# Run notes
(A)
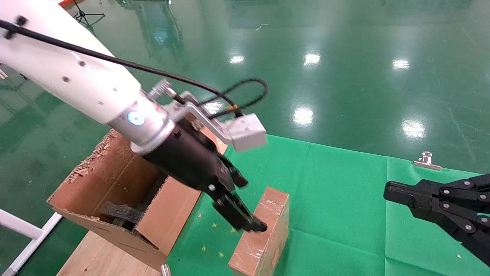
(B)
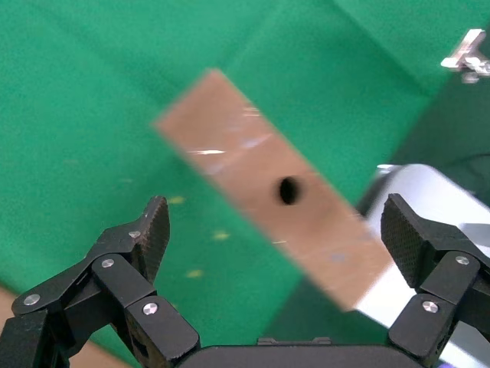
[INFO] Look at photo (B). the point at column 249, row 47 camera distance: 459 mm
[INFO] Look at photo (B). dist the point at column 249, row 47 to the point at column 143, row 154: 205 mm
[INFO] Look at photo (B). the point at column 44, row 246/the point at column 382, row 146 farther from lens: the point at column 382, row 146
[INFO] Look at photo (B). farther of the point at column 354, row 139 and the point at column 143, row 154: the point at column 354, row 139
